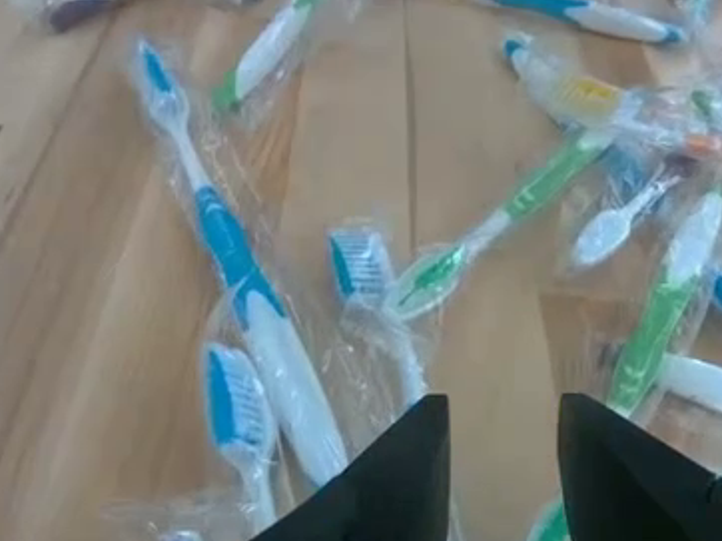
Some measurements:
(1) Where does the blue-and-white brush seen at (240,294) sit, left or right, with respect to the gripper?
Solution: left
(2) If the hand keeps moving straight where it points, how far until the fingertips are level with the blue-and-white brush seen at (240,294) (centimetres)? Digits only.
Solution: 7.3
